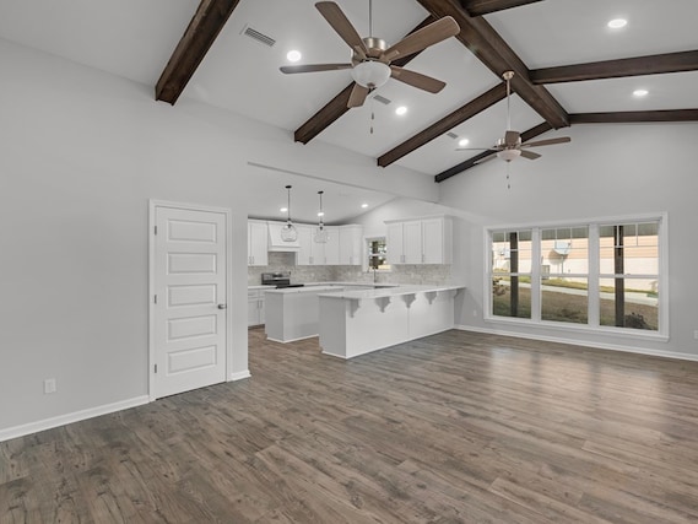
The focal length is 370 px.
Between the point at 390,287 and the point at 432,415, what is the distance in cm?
447

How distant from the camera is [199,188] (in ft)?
14.2

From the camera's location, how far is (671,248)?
526cm

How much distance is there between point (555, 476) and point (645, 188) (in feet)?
16.4

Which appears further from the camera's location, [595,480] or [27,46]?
[27,46]

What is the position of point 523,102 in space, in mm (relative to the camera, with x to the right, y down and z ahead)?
(2604, -2379, 5464)

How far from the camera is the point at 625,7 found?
10.4 feet

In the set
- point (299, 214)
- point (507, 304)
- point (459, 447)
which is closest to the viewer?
point (459, 447)

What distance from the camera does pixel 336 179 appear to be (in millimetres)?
5807

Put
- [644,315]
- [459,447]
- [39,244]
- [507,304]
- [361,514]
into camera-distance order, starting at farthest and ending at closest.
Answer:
[507,304] > [644,315] > [39,244] > [459,447] > [361,514]

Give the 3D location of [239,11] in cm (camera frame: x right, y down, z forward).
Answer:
(-93, -214, 324)

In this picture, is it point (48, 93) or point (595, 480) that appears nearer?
point (595, 480)

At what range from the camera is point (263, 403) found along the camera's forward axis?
3866 mm

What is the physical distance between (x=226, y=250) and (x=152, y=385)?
1.63 m

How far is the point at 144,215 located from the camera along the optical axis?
12.9ft

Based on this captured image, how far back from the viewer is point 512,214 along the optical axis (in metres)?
6.91

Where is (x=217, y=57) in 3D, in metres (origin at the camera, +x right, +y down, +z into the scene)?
(-1.27, -2.00, 3.71)

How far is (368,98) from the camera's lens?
4786 millimetres

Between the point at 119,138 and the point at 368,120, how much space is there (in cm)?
306

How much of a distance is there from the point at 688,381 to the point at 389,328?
3924 mm

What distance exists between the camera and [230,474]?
2.59 m

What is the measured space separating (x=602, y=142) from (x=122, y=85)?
21.7ft

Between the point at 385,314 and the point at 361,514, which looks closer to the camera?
the point at 361,514
